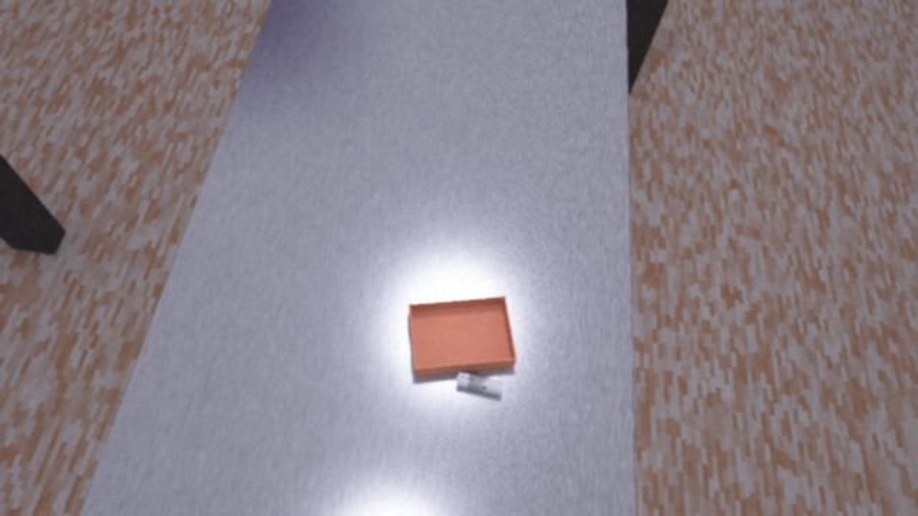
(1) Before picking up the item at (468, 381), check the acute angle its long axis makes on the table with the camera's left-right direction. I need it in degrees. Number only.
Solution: 12
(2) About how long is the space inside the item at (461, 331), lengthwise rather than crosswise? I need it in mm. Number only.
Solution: 152
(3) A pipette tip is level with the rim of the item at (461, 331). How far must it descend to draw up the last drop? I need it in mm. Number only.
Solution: 27
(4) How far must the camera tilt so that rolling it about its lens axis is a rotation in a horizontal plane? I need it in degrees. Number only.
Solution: 30
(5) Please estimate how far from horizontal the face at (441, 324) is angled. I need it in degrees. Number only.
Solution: 0
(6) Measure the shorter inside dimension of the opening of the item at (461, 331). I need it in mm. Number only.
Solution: 104
